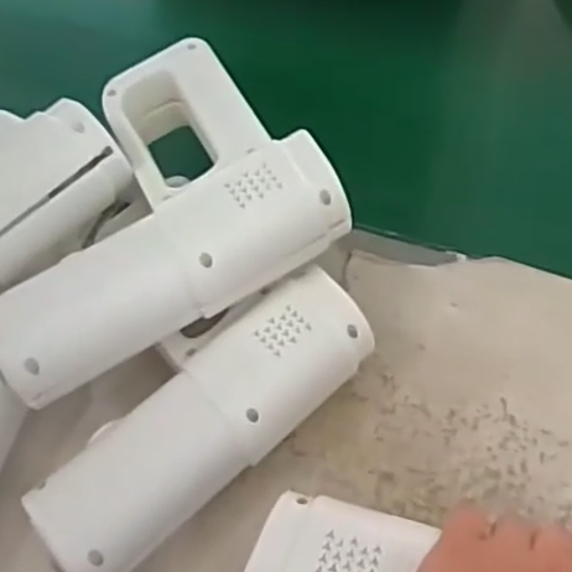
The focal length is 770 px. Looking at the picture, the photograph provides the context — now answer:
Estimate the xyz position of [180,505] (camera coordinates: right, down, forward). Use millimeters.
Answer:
(-57, 119, 422)

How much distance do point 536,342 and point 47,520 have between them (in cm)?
30.5

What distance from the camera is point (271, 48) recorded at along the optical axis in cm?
81.1

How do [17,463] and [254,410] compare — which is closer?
[254,410]

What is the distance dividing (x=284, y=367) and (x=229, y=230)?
82 millimetres

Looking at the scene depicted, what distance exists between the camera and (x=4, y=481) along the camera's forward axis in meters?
0.47

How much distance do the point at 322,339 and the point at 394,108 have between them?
46.3cm

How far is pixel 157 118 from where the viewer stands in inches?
21.64

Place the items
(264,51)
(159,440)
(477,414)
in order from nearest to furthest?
(159,440), (477,414), (264,51)

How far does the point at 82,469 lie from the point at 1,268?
4.97 inches

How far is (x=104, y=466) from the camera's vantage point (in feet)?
1.38

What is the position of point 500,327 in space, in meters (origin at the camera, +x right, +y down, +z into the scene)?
(0.141, 0.027, 0.497)

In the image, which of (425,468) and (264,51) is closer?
(425,468)

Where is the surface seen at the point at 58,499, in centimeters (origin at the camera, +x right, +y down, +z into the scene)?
(-11.8, 11.1, 41.2)

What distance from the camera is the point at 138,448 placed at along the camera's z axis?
0.42m

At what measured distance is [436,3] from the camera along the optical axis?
0.82 metres

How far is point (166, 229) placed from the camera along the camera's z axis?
43.5cm

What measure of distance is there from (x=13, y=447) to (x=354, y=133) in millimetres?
501

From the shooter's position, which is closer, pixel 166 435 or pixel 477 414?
pixel 166 435

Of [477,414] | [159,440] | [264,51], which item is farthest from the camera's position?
[264,51]

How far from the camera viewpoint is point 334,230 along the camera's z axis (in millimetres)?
455

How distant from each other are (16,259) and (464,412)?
0.931 feet

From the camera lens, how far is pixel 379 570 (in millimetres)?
369
